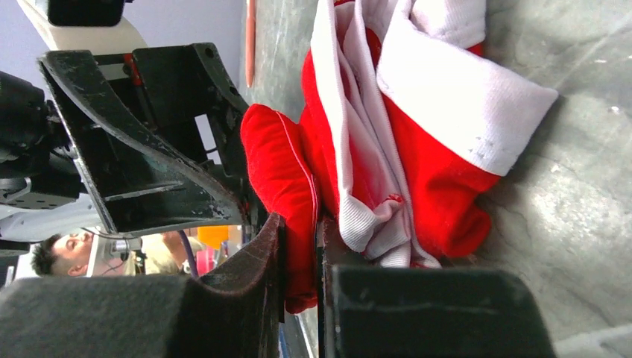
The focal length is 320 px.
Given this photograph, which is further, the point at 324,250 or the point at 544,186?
the point at 324,250

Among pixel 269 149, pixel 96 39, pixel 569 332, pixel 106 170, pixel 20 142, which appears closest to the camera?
pixel 569 332

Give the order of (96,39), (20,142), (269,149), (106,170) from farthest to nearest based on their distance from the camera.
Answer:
1. (20,142)
2. (96,39)
3. (106,170)
4. (269,149)

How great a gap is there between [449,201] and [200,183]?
4.91 inches

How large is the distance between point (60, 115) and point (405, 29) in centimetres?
17.0

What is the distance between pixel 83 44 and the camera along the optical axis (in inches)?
7.50

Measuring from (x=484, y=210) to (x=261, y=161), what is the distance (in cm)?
8.9

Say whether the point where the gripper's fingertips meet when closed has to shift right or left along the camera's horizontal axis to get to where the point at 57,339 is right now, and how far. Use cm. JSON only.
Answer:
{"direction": "left", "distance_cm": 1.9}

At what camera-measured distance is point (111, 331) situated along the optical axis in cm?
3.0

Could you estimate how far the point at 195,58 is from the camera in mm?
229

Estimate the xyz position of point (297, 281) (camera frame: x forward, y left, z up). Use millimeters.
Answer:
(106, 8, -34)

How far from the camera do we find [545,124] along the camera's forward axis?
6.6 centimetres

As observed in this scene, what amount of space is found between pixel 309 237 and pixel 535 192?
69 mm

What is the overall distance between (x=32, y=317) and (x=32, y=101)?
0.851 feet

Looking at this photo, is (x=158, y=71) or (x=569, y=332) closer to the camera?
(x=569, y=332)

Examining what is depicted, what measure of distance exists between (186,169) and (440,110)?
0.422 feet

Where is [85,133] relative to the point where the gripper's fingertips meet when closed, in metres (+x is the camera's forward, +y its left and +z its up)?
(0.019, 0.119, 0.042)

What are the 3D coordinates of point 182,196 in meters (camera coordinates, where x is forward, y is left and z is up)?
(0.175, 0.076, -0.010)

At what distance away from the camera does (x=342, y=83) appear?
10.6 cm

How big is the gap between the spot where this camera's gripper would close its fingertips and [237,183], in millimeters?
124

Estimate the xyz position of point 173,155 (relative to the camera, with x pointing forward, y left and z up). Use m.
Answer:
(0.166, 0.076, 0.011)

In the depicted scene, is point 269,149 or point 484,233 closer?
point 484,233

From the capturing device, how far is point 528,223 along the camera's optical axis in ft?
0.225

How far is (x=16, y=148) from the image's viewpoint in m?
0.225

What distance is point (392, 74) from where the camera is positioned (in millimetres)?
102

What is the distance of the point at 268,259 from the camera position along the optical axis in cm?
8.8

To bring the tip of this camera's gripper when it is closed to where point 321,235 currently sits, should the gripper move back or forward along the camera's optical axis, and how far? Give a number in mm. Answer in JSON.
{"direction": "back", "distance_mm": 39}
